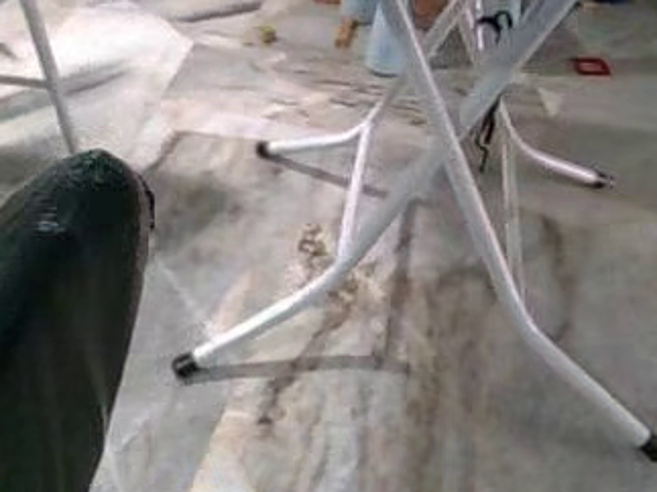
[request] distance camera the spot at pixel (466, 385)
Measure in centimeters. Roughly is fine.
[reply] It's roughly 109 centimeters from the lens.
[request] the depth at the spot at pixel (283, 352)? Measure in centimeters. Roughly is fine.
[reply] About 113 centimeters from the camera.
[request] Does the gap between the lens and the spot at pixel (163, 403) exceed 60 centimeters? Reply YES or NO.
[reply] YES
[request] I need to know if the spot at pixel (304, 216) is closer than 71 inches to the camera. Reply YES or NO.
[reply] YES
